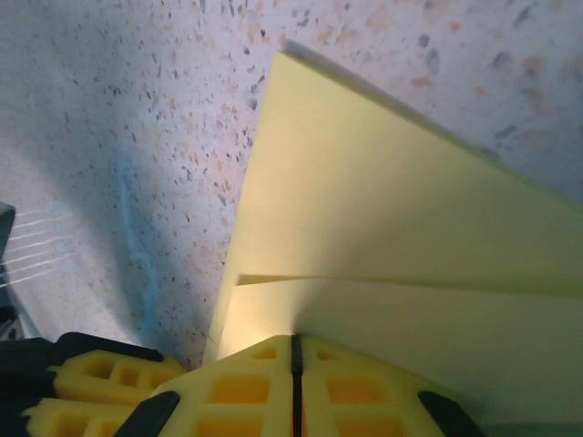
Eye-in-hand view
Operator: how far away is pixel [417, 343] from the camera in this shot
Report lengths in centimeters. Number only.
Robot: 6.7
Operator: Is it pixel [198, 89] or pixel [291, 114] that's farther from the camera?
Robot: pixel [198, 89]
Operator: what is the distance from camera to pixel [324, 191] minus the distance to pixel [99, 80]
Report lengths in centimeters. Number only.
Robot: -6.5
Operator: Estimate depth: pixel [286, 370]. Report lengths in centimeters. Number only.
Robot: 7.0
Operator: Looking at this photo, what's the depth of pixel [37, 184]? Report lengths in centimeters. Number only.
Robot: 25.2
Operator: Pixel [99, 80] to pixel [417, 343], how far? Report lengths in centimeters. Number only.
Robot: 14.4
